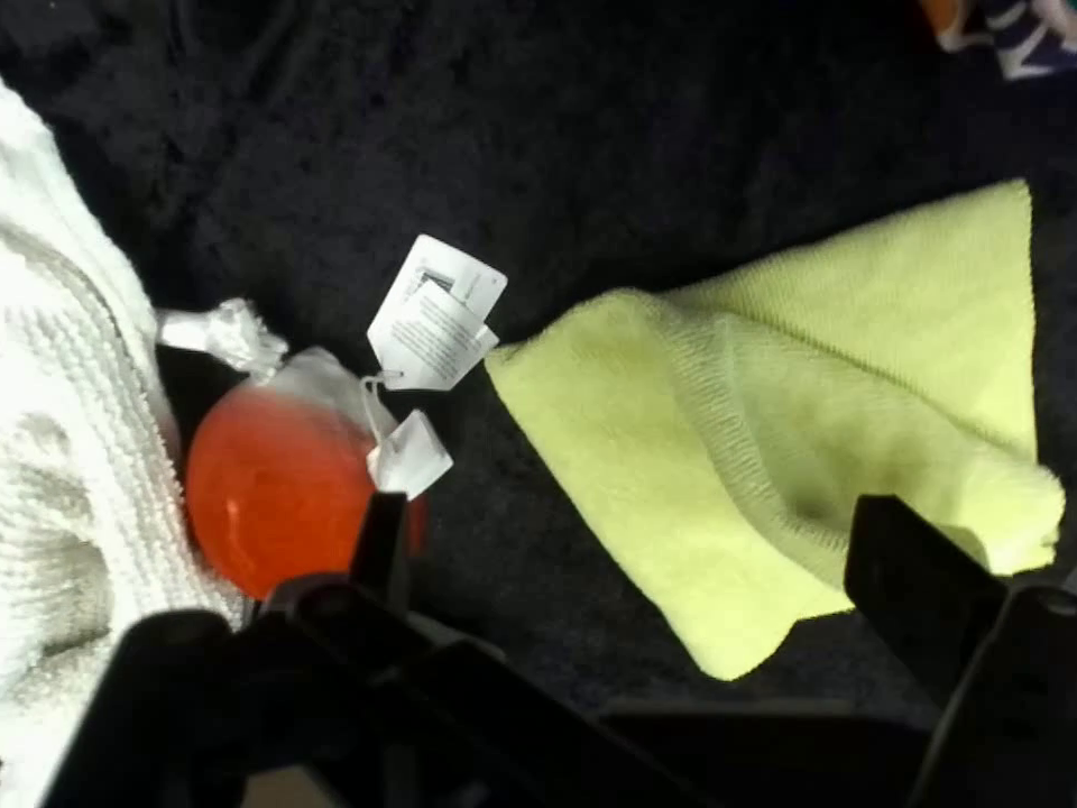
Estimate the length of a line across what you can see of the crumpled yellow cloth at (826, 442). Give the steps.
Physical size ≈ 15.3 cm
Endpoints: (579, 511), (1032, 386)
Size in the image = √((1032 - 579)² + (511 - 386)²) = 470 px
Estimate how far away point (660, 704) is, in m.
0.375
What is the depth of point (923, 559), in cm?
13.3
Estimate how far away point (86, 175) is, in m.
0.253
